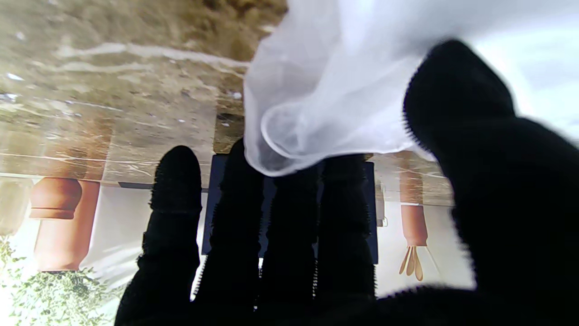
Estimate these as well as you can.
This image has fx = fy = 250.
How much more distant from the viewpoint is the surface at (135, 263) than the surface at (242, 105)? 13.6 inches
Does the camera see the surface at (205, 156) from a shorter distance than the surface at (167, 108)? nope
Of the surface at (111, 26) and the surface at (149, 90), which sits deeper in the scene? the surface at (149, 90)
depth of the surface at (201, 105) 4.5 inches
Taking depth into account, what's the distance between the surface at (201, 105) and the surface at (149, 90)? 0.9 inches
